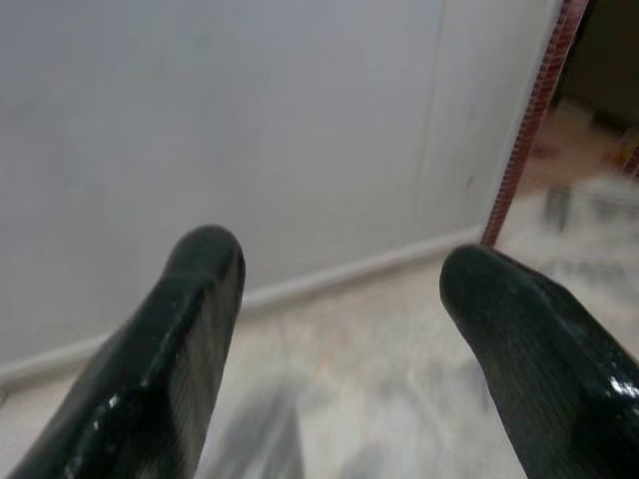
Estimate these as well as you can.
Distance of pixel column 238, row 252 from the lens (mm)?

99mm

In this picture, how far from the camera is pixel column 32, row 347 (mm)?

851mm

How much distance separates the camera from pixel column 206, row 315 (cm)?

7.2cm

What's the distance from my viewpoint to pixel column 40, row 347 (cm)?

85.8cm

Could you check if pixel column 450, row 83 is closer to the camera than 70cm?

No

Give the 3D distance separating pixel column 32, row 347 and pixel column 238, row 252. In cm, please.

98.2cm

